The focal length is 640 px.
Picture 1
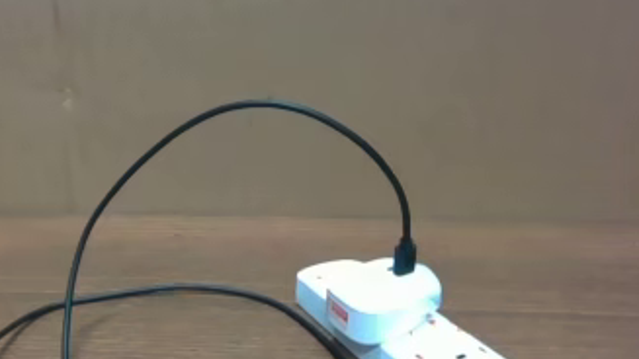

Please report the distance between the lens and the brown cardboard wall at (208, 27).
0.575m
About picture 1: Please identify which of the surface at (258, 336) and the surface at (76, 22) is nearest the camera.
the surface at (258, 336)
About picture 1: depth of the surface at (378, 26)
0.590m
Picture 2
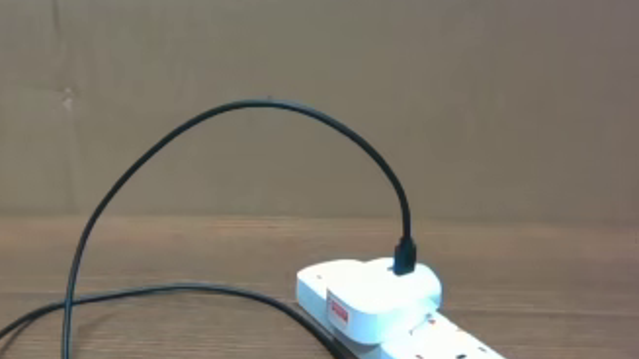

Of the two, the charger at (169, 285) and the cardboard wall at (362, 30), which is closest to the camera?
the charger
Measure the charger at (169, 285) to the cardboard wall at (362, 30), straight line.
0.283m
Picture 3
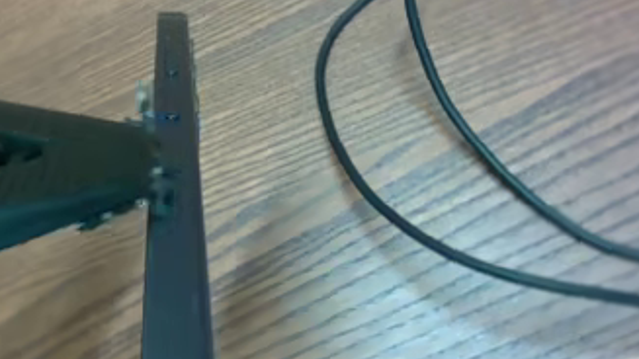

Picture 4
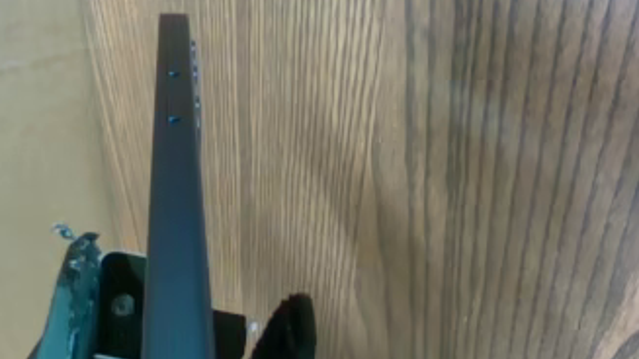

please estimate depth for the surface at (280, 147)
0.359m
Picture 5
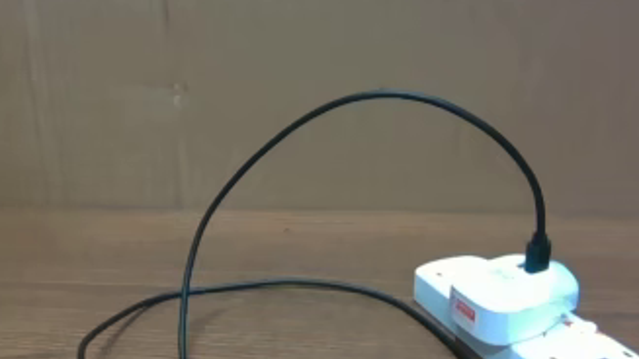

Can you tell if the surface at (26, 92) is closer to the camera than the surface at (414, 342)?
no
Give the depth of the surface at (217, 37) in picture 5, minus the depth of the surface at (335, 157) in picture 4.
0.255m
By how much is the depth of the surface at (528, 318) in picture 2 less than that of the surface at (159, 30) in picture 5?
0.101m
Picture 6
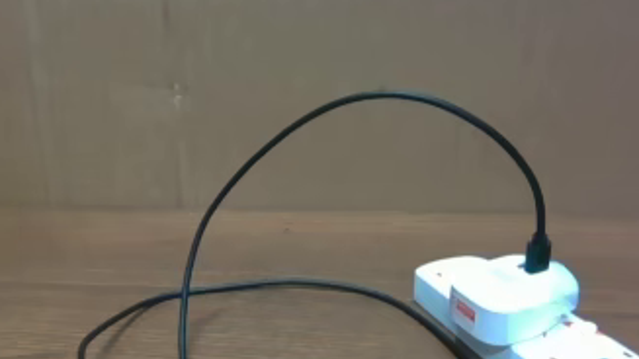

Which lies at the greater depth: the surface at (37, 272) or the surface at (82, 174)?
the surface at (82, 174)
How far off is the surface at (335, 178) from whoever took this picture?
0.631m
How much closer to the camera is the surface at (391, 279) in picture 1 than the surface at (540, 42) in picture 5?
0.179m
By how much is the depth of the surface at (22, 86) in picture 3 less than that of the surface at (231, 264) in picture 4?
0.073m
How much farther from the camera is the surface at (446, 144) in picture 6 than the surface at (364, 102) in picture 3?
0.294m
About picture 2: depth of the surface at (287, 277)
0.516m
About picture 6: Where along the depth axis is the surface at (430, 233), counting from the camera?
0.588m
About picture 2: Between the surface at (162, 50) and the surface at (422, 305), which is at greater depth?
the surface at (162, 50)
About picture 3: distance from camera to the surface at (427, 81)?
0.323m
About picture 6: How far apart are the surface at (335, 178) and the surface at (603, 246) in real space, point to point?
0.232m
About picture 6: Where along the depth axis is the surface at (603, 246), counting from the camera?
0.567m
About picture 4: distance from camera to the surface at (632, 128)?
0.240m
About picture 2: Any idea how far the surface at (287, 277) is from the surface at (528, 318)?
0.179m
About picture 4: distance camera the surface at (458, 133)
0.283m
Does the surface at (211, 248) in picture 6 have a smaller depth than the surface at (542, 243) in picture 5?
no
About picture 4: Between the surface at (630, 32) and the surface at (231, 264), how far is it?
0.279m
